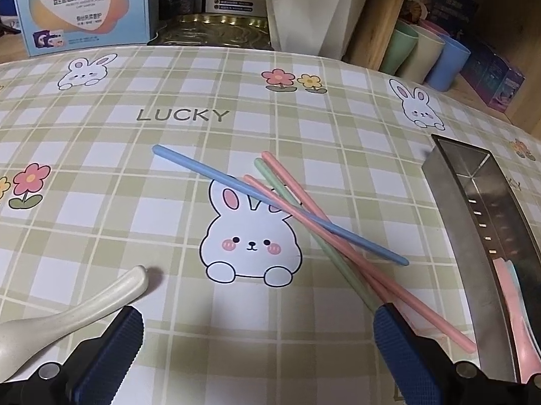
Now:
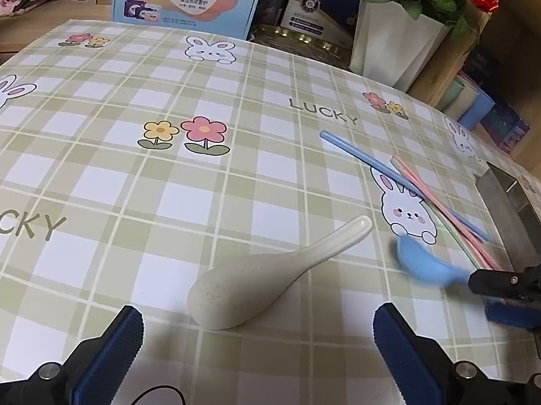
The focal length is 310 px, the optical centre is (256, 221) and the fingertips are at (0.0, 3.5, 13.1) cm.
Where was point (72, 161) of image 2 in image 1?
out of view
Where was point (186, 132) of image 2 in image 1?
[15, 186]
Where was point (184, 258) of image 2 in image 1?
out of view
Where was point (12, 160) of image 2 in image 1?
out of view
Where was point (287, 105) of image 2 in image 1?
[133, 120]
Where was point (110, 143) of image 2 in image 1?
out of view
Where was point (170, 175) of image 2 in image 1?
out of view
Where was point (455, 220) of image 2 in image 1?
[338, 240]
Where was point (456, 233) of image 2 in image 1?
[341, 259]
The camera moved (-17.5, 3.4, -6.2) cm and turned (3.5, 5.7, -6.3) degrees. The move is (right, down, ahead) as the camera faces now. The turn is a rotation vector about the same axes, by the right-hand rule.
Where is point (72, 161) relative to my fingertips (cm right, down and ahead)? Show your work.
In image 1: out of view, so can't triangulate
Depth by eye ≈ 20.6 cm
Right of the camera ≈ -14.3 cm
Down from the camera ≈ -4.6 cm
From the fingertips = (right, down, depth) - fingertips = (-14.3, -4.6, 20.6) - (0.0, 3.5, 13.1) = (-14.3, -8.1, 7.5) cm
Is that point where the fingertips would close? no
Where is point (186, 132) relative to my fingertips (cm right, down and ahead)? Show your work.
In image 1: (15, 186)
Lens distortion: too large to triangulate
Depth by eye ≈ 25.8 cm
Right of the camera ≈ -6.1 cm
Down from the camera ≈ -7.8 cm
From the fingertips = (right, down, depth) - fingertips = (-6.1, -7.8, 25.8) - (0.0, 3.5, 13.1) = (-6.1, -11.3, 12.7) cm
Is that point where the fingertips would close? no
